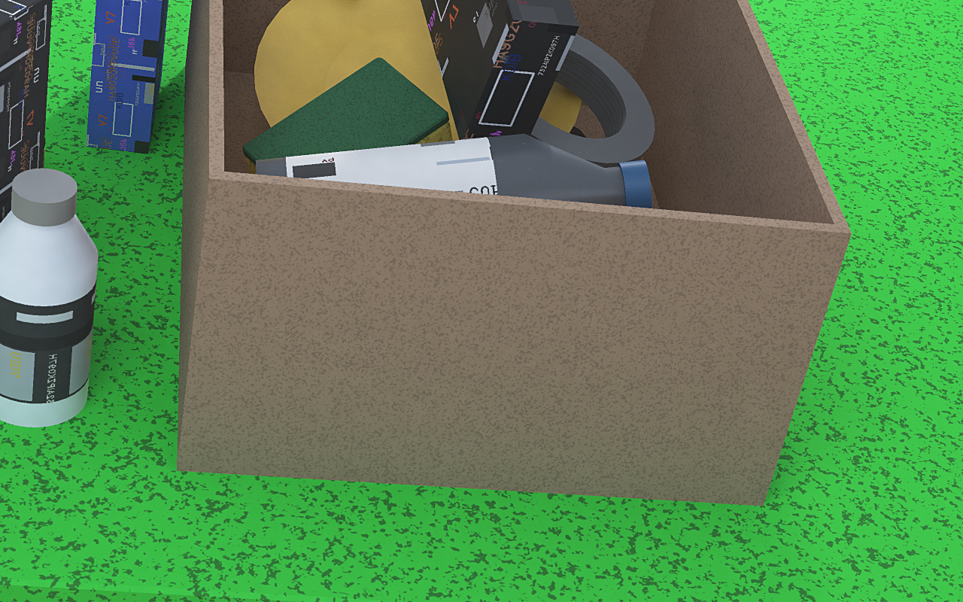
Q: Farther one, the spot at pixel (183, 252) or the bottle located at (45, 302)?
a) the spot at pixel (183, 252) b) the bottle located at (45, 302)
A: a
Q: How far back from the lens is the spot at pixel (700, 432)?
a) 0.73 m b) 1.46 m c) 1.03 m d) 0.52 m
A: c
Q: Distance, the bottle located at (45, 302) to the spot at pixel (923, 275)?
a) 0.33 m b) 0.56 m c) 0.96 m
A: b
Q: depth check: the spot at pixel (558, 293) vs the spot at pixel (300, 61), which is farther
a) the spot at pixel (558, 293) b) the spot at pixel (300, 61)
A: b
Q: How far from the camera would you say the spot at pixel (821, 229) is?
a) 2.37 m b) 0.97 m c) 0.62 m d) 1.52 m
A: b
